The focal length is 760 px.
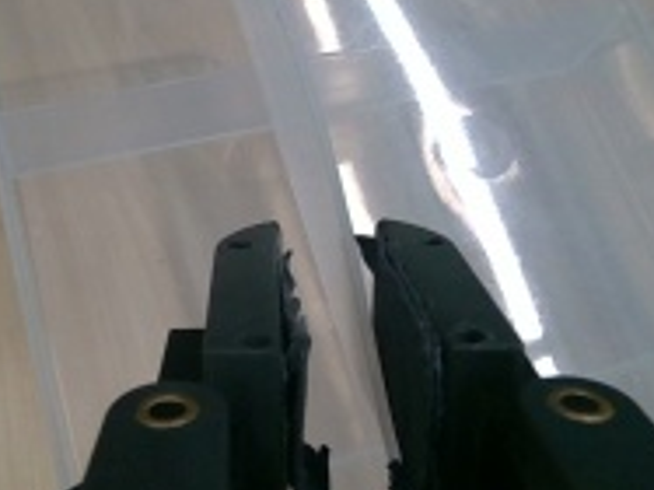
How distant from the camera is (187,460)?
6.2cm

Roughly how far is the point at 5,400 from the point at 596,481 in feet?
0.835

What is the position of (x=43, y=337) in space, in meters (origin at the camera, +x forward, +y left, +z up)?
(0.266, 0.102, -0.033)

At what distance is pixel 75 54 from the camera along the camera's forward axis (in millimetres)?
314

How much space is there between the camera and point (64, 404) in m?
0.264

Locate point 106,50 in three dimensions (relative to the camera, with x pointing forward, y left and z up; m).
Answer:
(0.319, 0.095, 0.084)

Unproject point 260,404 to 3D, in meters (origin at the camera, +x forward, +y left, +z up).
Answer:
(0.076, 0.007, -0.016)

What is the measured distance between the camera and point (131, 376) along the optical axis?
274 mm

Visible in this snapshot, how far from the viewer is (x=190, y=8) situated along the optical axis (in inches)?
13.23

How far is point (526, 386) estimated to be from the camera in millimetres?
73

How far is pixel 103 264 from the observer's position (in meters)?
0.285

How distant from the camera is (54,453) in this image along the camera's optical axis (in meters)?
0.259

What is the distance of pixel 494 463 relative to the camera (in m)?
0.078
